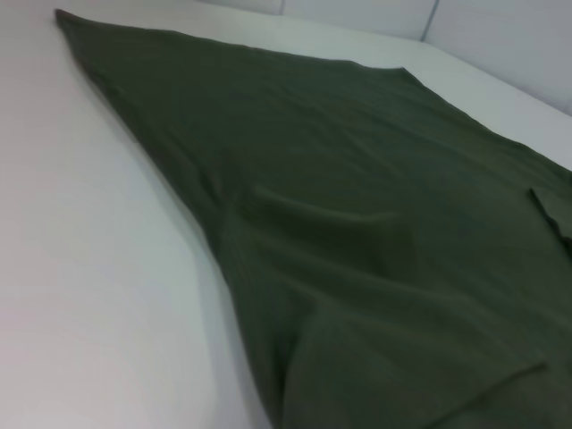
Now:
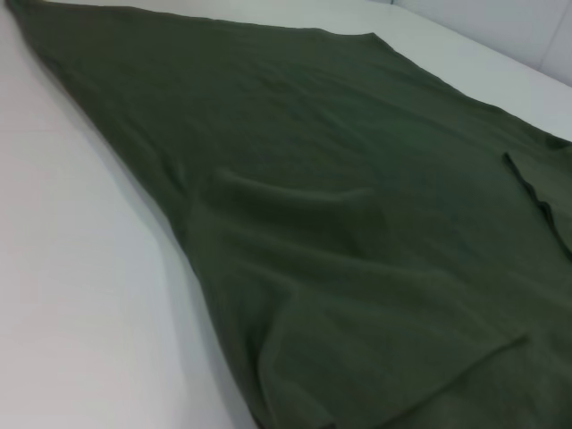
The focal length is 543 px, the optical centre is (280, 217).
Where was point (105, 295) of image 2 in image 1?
[145, 293]
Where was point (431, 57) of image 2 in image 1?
[458, 93]
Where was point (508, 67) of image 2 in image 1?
[535, 107]
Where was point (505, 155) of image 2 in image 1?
[529, 190]
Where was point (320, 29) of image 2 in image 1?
[351, 62]
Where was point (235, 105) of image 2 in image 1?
[268, 127]
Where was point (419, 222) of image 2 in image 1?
[443, 248]
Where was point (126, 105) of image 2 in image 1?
[167, 121]
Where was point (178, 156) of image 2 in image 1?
[214, 171]
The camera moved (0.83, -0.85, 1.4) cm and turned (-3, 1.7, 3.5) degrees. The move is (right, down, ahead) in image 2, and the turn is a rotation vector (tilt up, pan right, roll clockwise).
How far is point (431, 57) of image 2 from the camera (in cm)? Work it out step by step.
Match in image 1: (458, 93)
Lens distortion: small
With the camera's turn undone = (458, 93) rotated by (3, -1.7, -3.5) degrees = (434, 54)
Parallax in x = 434 - 431 = 3 px, too small to triangulate
Estimated depth ≈ 83.9 cm
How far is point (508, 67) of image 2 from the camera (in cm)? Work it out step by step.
Match in image 1: (535, 107)
Lens distortion: small
With the camera's turn undone = (535, 107) rotated by (3, -1.7, -3.5) degrees = (511, 64)
Parallax in x = 511 - 508 = 3 px, too small to triangulate
Estimated depth ≈ 91.1 cm
